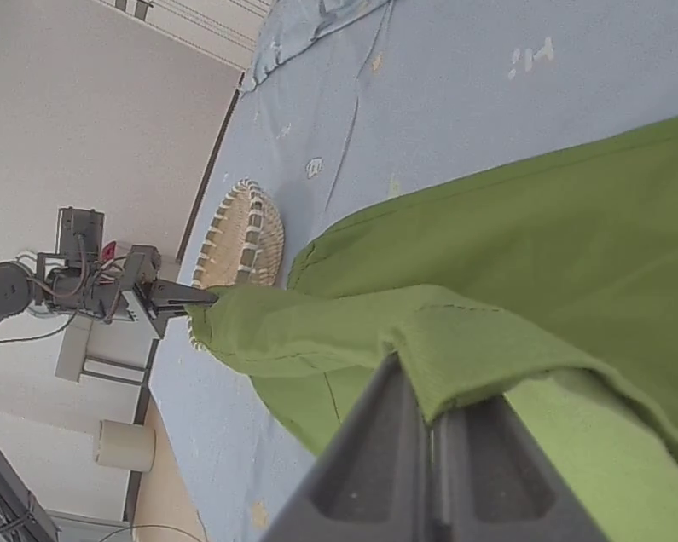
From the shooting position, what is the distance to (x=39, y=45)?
9.382ft

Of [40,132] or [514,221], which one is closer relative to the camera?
[514,221]

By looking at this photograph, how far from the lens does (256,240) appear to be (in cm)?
61.6

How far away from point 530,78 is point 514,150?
66 mm

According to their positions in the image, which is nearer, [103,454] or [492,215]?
[492,215]

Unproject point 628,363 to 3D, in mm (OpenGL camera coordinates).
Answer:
(153, -60, -217)

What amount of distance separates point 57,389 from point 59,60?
2493 millimetres

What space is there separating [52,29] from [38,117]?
2.270 ft

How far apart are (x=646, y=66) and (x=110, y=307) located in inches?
22.29

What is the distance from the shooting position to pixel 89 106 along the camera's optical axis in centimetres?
310.6

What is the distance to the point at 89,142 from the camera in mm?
3174

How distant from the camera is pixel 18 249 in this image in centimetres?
312.3

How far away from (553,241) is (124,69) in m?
3.736

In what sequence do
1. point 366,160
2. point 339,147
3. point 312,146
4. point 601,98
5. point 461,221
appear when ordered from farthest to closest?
point 312,146 > point 339,147 > point 366,160 > point 461,221 > point 601,98

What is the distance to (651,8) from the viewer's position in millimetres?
223

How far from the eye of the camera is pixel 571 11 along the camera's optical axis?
288mm

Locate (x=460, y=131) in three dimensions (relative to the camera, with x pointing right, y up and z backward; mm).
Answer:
(114, 128, -392)

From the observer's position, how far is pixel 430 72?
1.504ft

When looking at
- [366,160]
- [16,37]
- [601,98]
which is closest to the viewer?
[601,98]

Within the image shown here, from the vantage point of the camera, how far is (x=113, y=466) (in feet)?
10.588

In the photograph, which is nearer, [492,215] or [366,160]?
[492,215]

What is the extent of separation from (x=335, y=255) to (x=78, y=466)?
157.75 inches

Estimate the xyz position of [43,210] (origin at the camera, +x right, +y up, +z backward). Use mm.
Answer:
(-2267, 316, -3162)
